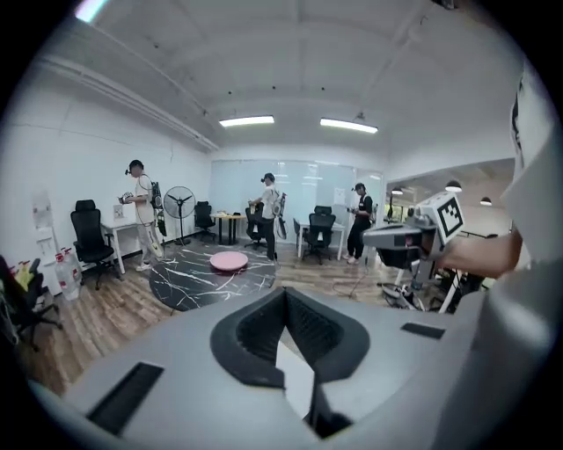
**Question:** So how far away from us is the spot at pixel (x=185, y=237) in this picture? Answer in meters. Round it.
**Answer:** About 3.2 m

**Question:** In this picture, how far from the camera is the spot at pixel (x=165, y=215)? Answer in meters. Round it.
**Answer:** About 2.5 m

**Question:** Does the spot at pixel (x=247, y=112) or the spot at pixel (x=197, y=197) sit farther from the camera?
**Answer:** The spot at pixel (x=197, y=197)

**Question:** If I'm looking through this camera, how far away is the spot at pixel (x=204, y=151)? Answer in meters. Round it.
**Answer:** About 3.5 m

